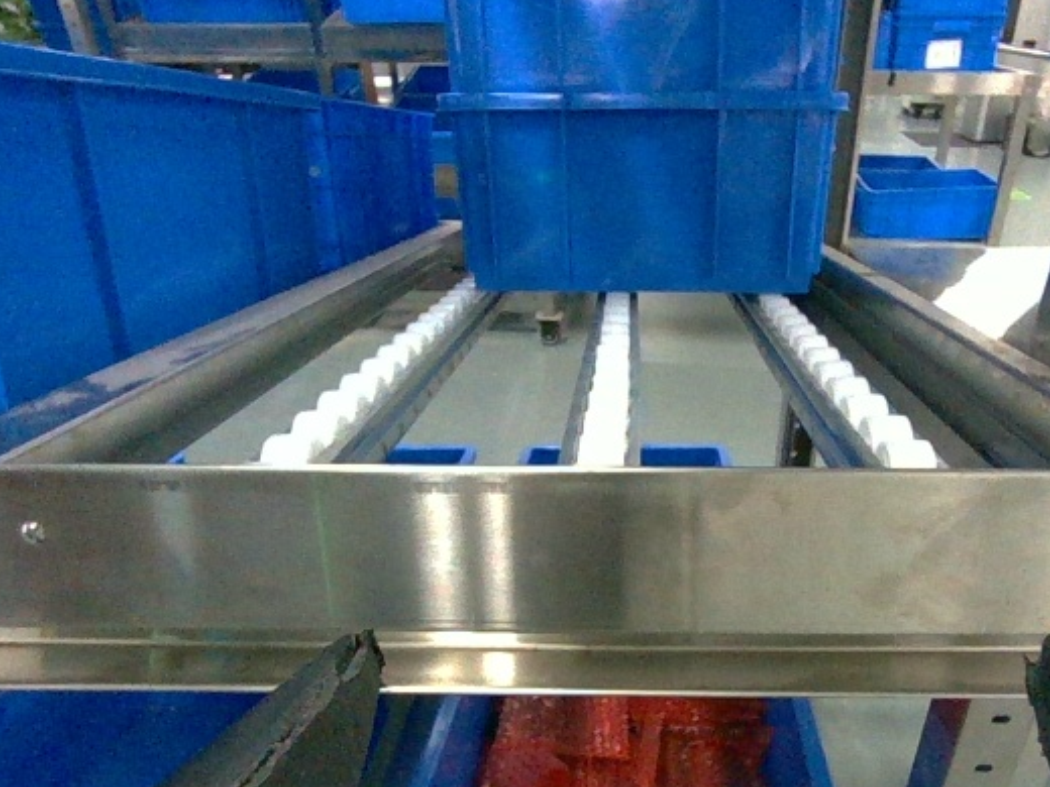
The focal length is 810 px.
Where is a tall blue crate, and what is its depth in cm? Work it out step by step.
Position in the image: (624, 107)
Edge pixels: (457, 132), (832, 132)
Apparent span = 832 − 457 = 375 px
Actual span ≈ 31.7 cm
Depth = focal length × actual span ÷ apparent span = 810 × 31.7 ÷ 375 = 68.5 cm
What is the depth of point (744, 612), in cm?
30.4
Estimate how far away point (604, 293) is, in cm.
76.8
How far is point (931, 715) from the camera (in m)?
0.60
